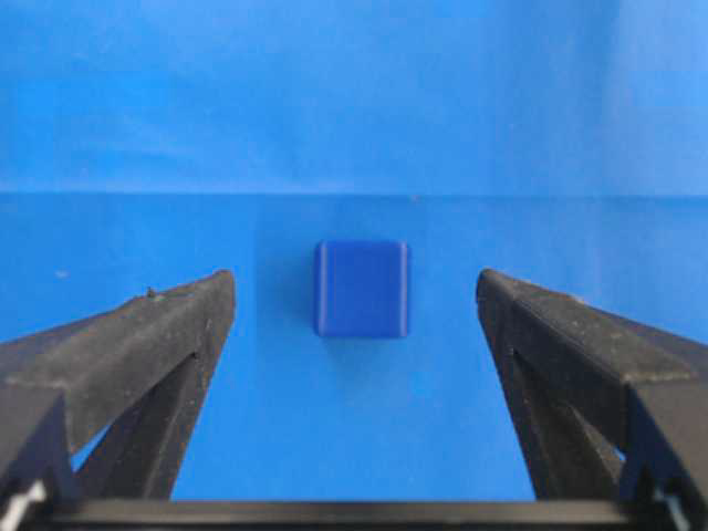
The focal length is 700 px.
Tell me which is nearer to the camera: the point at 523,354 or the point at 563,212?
the point at 523,354

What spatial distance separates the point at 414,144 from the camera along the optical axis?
1.119 ft

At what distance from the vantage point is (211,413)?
334 millimetres

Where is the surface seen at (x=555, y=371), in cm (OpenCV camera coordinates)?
(3.5, 1.8, 11.5)

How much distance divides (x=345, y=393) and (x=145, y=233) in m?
0.122

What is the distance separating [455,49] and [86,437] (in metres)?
0.290

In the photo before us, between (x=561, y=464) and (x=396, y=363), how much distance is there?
0.700 ft

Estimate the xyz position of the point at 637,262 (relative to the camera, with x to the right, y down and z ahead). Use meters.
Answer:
(0.144, 0.001, 0.341)

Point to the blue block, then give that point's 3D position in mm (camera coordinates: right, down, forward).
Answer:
[361,289], at (8, 12, 297)

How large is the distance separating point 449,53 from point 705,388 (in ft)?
0.911

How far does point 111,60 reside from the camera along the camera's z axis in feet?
1.113

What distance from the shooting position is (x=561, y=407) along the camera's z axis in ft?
0.434

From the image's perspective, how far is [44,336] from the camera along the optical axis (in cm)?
11.5

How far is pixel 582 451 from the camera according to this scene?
12.6 cm

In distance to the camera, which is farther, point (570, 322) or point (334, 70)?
point (334, 70)

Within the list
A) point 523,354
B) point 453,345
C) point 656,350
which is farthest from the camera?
point 453,345

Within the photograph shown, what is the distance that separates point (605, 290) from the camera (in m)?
0.340

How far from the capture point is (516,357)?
140 mm
